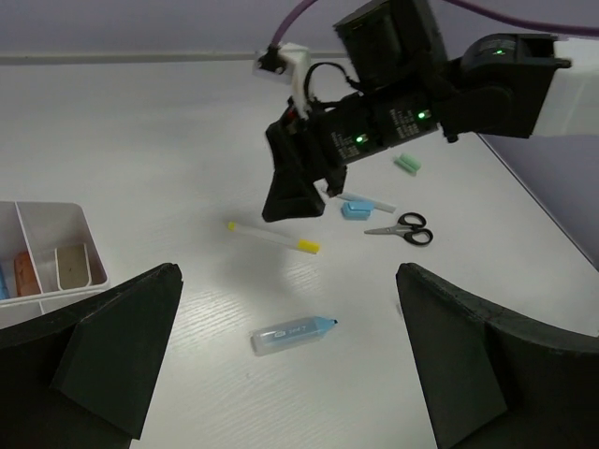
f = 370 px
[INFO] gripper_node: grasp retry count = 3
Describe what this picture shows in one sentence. A black robot arm with a gripper reaches over a white table scattered with small stationery-like items, with a pale divided container at the left and two dark gripper fingers in the foreground.
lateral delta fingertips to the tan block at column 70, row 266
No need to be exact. left: 8 inches
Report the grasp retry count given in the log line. The grasp retry count is 3.
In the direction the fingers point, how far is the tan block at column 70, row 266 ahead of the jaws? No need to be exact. 4 inches
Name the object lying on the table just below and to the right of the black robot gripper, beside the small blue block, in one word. Scissors
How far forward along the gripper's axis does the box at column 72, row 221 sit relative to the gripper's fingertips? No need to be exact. 6 inches
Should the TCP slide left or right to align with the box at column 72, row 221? left
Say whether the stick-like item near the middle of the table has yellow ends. Yes, its ends are yellow.
